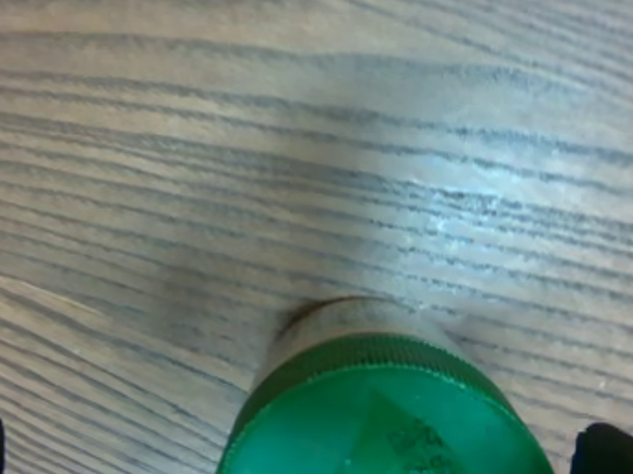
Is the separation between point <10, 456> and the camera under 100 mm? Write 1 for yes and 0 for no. 0
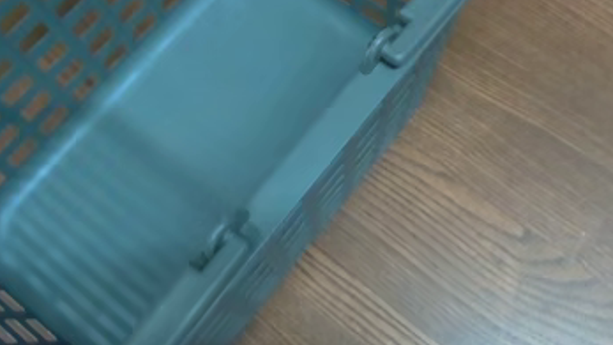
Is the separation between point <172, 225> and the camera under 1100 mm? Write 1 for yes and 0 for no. 1
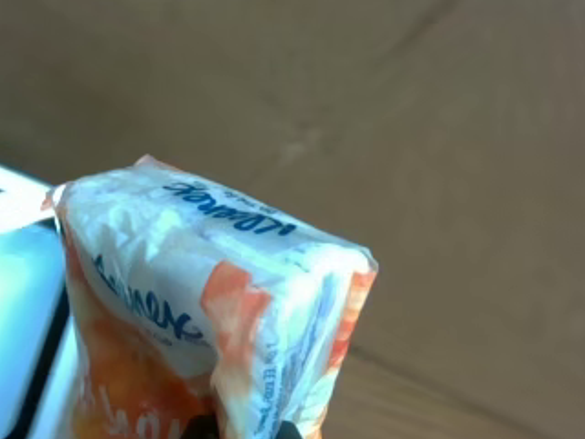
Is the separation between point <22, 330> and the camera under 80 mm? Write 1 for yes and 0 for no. 0
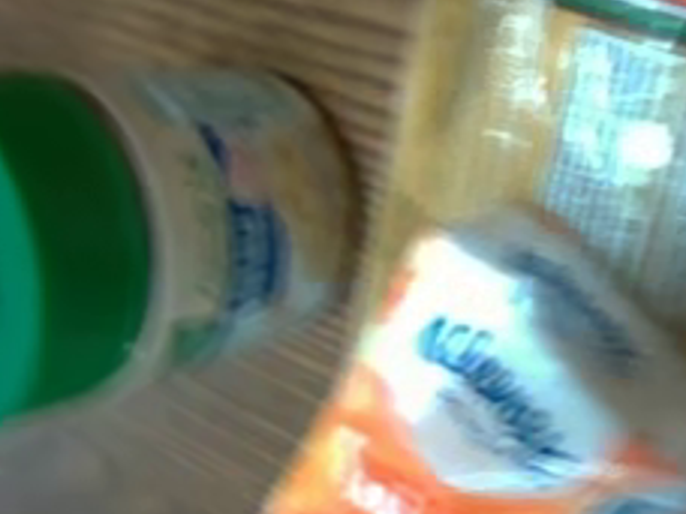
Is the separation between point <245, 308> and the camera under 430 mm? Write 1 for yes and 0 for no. 1
